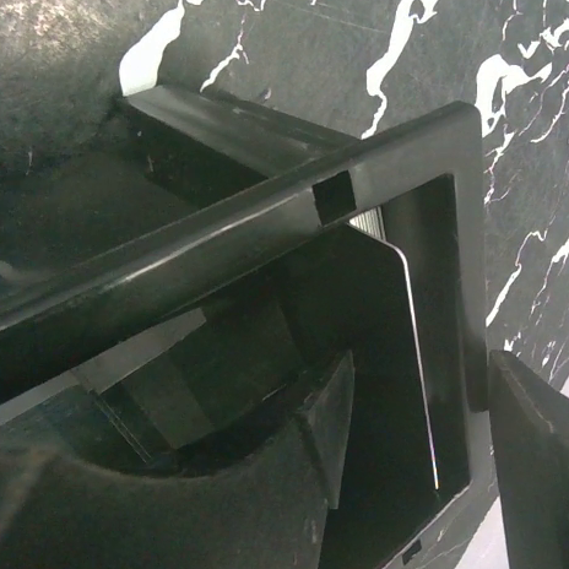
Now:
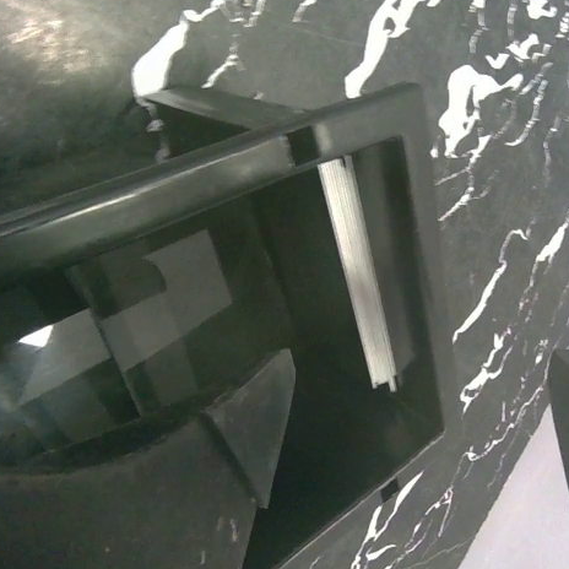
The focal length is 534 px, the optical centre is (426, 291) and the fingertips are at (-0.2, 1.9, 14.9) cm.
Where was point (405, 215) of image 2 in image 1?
[445, 255]
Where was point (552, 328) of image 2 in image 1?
[560, 329]
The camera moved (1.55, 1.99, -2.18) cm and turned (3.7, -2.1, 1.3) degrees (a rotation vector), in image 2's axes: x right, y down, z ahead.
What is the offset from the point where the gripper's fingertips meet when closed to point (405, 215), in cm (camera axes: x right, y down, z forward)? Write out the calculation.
In image 1: (445, 255)
Lens distortion: small
Corrected for the turn = (445, 255) rotated by (-3.7, 2.1, -1.3) degrees = (464, 289)
Shift in y = 289 - 215 = 74 px
Pixels from centre = 289 - 291 = -2 px
Depth = (focal length × move down - pixels from centre × move ahead) / shift = (534 × 1.99 - (-2) × (-2.18)) / 74 = (1062.66 - 4.36) / 74 = 1058.3 / 74 = 14.3 cm
Right of the camera = (x - centre x) × depth / focal length = (405 - 426) × 14.3 / 534 = -0.6 cm
Down from the camera = (y - centre y) × depth / focal length = (215 - 291) × 14.3 / 534 = -2.0 cm
From the fingertips = (right, down, depth) - fingertips = (-0.6, -2.0, 14.3) - (-0.2, 1.9, 14.9) = (-0.4, -3.9, -0.6) cm
Between the fingers? no
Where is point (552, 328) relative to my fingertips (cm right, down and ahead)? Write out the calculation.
In image 1: (560, 329)
Lens distortion: small
Corrected for the turn = (560, 329) rotated by (-3.7, 2.1, -1.3) degrees = (583, 361)
Shift in y = 361 - 328 = 33 px
Pixels from centre = 361 - 291 = 70 px
Depth = (focal length × move down - pixels from centre × move ahead) / shift = (534 × 1.99 - 70 × (-2.18)) / 33 = (1062.66 - (-152.6)) / 33 = 1215.26 / 33 = 36.8 cm
Right of the camera = (x - centre x) × depth / focal length = (552 - 426) × 36.8 / 534 = 8.7 cm
Down from the camera = (y - centre y) × depth / focal length = (328 - 291) × 36.8 / 534 = 2.5 cm
From the fingertips = (right, down, depth) - fingertips = (8.7, 2.5, 36.8) - (-0.2, 1.9, 14.9) = (8.9, 0.6, 21.9) cm
Between the fingers? no
